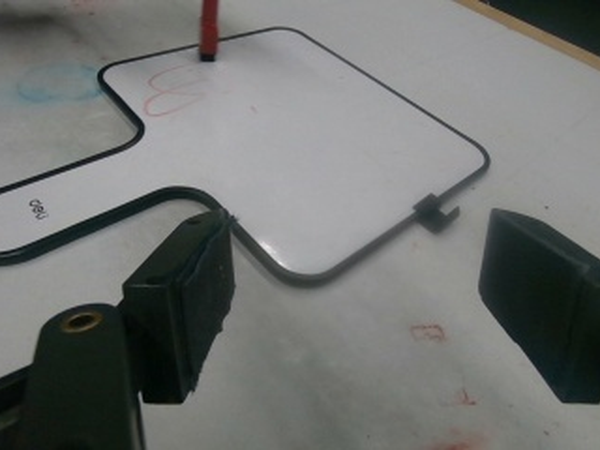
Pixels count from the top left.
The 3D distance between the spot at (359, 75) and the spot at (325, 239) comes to 15.7 cm.
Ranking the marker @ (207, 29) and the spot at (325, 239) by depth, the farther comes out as the marker @ (207, 29).
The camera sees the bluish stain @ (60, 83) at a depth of 25.1 cm.
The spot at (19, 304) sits 15.5 cm from the camera.
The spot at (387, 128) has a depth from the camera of 24.8 cm.
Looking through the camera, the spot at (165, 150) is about 21.3 cm away.
